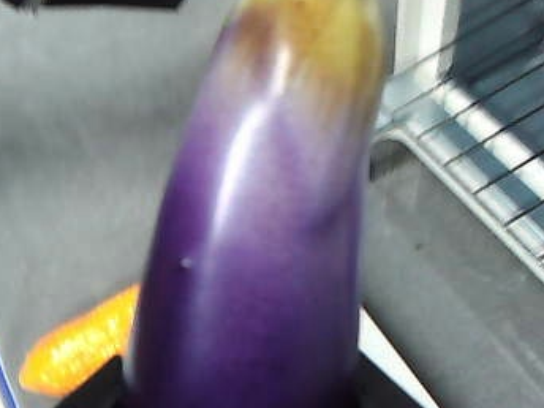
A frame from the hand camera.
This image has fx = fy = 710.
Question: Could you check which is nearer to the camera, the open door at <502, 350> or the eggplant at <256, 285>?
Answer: the eggplant

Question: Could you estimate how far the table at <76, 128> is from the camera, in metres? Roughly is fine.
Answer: approx. 0.53 metres

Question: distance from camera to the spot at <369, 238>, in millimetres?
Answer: approx. 455 millimetres

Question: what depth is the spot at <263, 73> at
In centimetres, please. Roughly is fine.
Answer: approx. 9 centimetres

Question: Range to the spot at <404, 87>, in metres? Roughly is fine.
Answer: approx. 0.48 metres

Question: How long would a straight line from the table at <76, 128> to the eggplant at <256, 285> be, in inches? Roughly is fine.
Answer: approx. 19 inches

